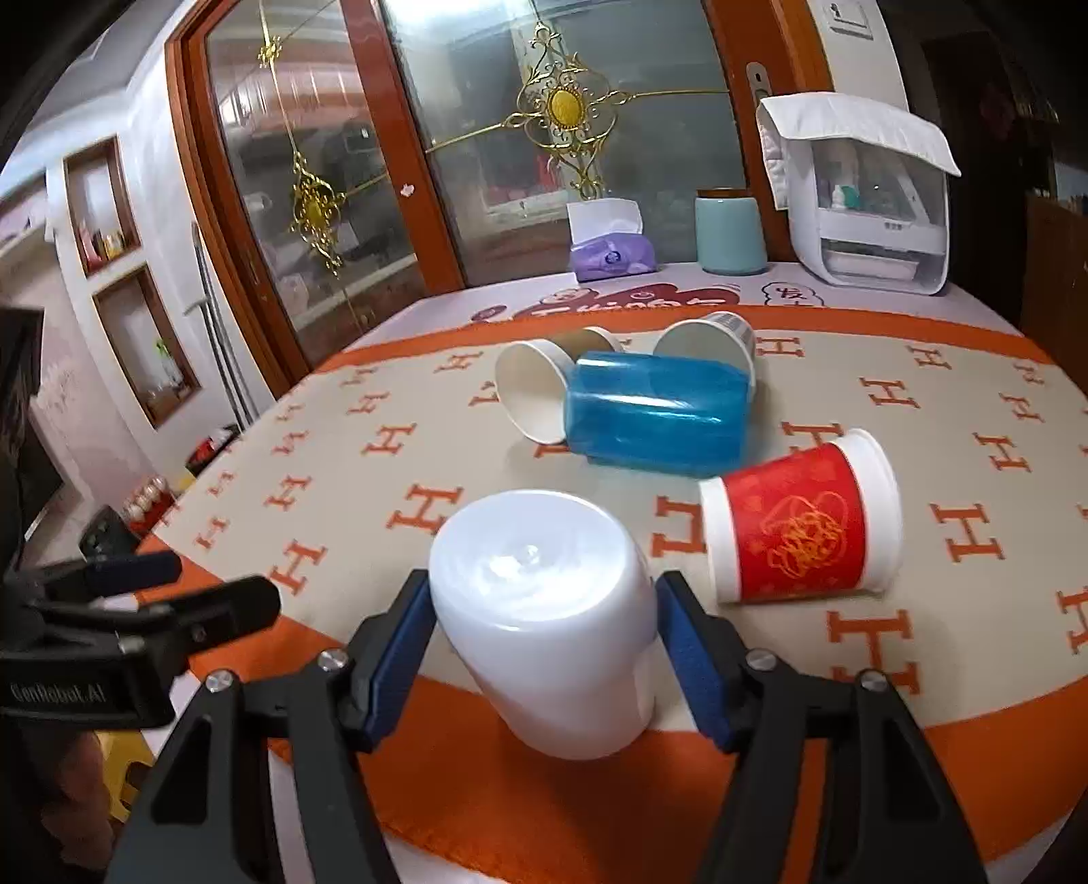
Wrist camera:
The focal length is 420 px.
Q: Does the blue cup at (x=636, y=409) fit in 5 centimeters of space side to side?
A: no
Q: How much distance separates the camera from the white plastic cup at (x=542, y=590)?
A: approximately 92 millimeters
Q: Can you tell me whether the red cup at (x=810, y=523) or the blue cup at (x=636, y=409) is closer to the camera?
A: the red cup
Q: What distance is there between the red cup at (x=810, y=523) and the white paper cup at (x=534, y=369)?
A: approximately 200 millimeters
